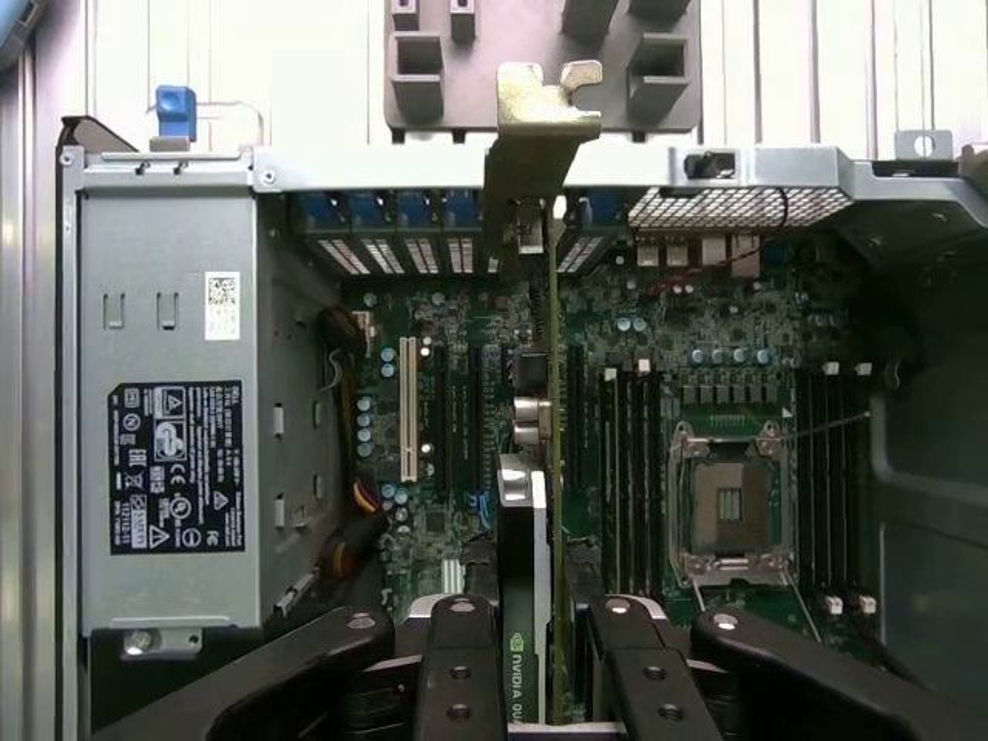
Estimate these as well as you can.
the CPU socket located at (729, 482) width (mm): 76
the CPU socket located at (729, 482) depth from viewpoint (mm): 374
